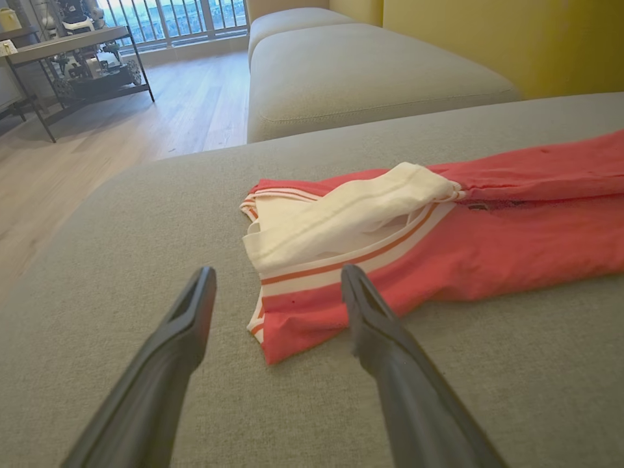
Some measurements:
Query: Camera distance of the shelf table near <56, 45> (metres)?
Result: 1.494 m
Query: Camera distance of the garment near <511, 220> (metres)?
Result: 0.235 m
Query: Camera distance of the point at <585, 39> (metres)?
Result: 0.596 m
